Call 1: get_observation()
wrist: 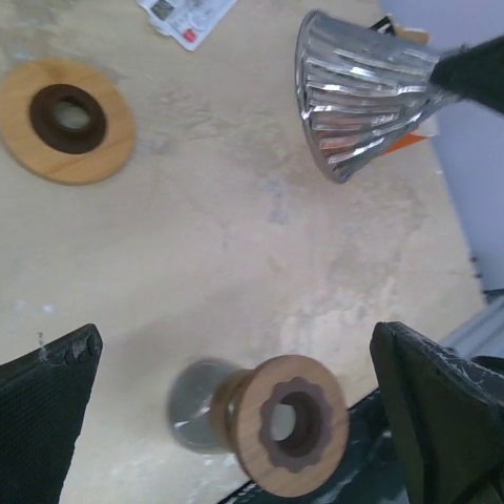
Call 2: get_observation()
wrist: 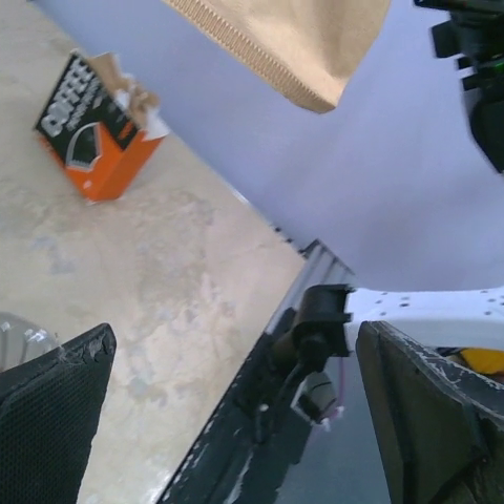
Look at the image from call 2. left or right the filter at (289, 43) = right
